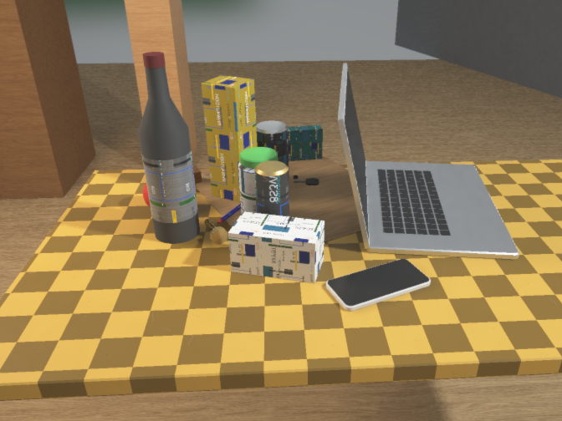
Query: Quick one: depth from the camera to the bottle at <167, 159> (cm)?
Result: 79.1 cm
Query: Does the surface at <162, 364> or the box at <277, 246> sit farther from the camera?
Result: the box at <277, 246>
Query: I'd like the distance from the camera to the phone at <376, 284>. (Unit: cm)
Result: 73.5 cm
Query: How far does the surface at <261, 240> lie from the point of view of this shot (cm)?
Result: 74.4 cm
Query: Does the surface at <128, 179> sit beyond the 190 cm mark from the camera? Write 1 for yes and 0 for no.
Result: 0
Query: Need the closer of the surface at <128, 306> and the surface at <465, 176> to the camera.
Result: the surface at <128, 306>
